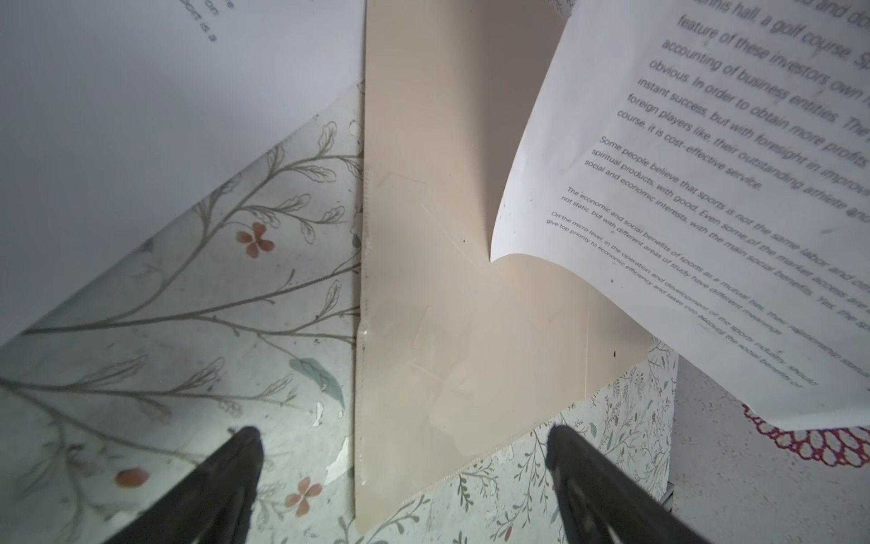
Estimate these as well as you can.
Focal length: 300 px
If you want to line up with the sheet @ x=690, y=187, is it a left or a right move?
Right
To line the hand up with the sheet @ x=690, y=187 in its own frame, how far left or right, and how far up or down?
Right by 5 inches, up by 2 inches
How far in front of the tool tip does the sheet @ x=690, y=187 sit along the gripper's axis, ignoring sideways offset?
3 inches
